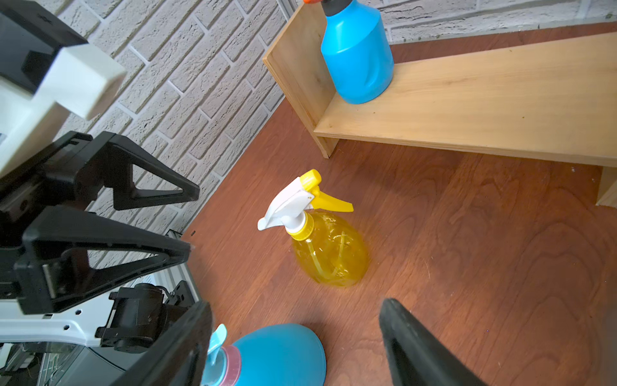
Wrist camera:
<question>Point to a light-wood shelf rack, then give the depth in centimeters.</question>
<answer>x=468, y=100, 27.4 cm</answer>
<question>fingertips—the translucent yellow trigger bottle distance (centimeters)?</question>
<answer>17.2</answer>
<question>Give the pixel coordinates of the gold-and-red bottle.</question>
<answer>not in view</answer>
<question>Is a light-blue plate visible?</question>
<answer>no</answer>
